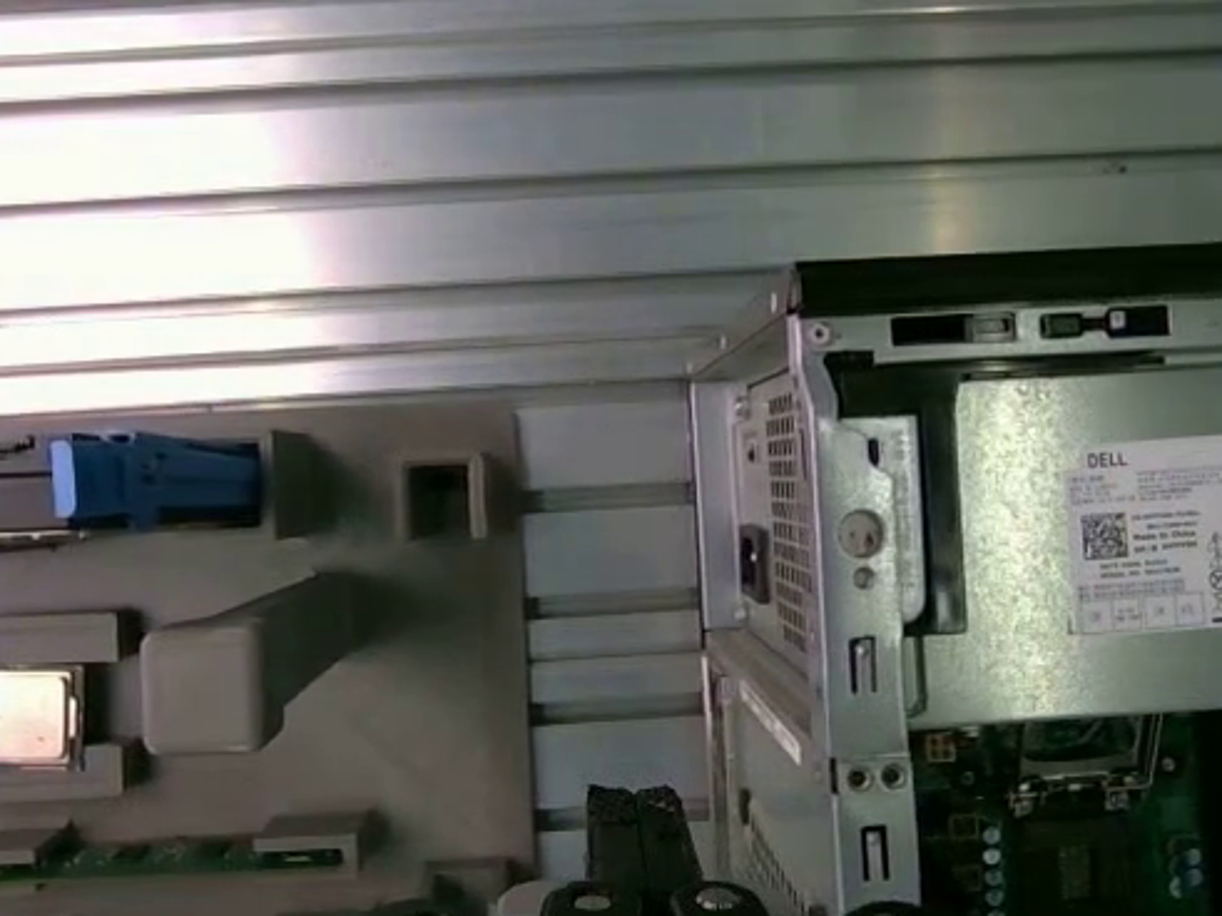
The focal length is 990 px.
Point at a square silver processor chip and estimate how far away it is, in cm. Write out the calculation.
Pixel: (26, 708)
Endpoints: (29, 670), (29, 765)
Apparent size = 765 − 670 = 95 px
Physical size ≈ 3.3 cm
Depth = focal length × physical size ÷ apparent size = 990 × 3.3 ÷ 95 = 34.4 cm
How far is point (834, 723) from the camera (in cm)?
19.8
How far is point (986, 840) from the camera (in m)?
0.348
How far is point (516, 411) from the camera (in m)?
0.372
